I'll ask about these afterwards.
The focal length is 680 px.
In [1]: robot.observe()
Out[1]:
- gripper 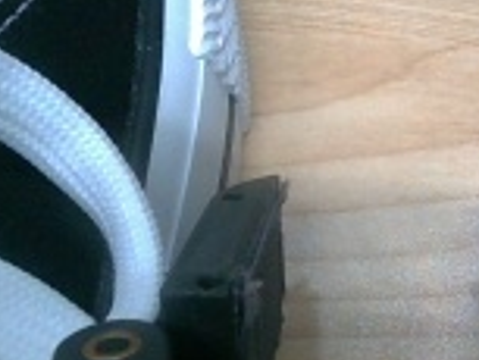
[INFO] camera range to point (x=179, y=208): 9.3 cm
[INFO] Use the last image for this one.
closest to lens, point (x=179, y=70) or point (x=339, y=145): Point (x=179, y=70)
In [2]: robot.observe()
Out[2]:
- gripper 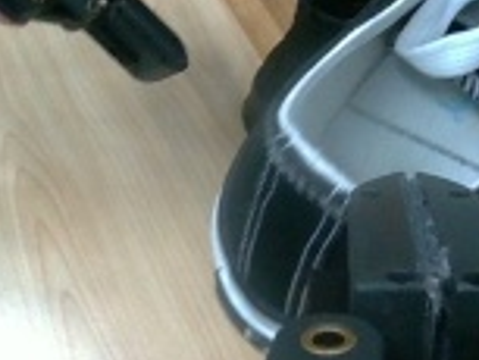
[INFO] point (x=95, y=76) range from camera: 47.4 cm
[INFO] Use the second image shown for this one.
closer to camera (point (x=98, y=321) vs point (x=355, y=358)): Point (x=355, y=358)
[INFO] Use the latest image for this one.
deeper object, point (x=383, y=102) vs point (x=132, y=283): Point (x=132, y=283)
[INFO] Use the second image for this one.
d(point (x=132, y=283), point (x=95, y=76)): 15.2 cm
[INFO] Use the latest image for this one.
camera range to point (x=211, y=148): 44.0 cm
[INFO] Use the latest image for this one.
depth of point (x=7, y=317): 39.3 cm
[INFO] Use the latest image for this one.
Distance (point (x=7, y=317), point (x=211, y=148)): 15.3 cm
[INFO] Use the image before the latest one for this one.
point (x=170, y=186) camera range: 9.6 cm
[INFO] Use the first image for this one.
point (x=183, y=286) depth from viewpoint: 7.0 cm
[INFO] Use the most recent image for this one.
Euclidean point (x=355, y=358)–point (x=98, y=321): 33.8 cm
